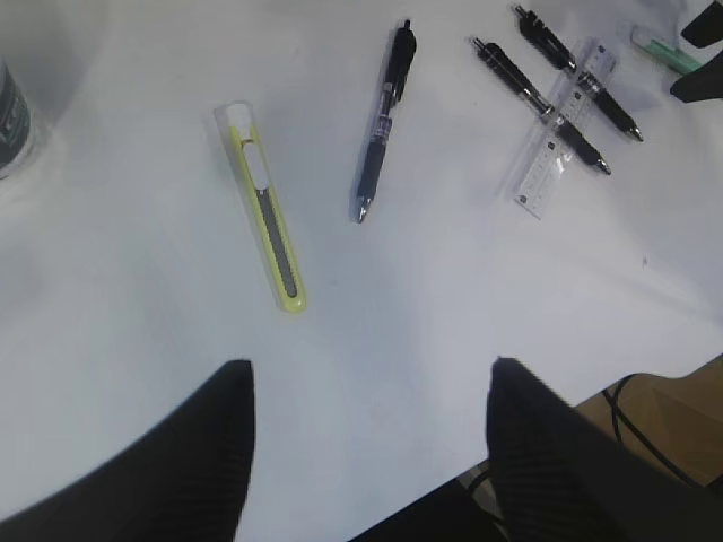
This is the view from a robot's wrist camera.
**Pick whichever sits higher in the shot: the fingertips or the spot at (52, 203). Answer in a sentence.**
In the shot, the spot at (52, 203) appears higher than the fingertips.

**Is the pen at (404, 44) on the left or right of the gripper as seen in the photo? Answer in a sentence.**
With the gripper as reference, the pen at (404, 44) sits to the right.

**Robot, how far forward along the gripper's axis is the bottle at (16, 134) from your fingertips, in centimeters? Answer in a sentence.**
The gripper's remaining advance to be level with the bottle at (16, 134) is 15.4 centimeters.

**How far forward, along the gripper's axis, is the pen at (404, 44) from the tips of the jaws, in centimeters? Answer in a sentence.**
The along-axis distance from the fingertips to the pen at (404, 44) works out to 30.2 centimeters.

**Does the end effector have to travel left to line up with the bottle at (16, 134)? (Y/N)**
Y

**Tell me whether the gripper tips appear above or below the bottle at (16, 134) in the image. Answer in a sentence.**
In the image, the gripper tips are below the bottle at (16, 134).

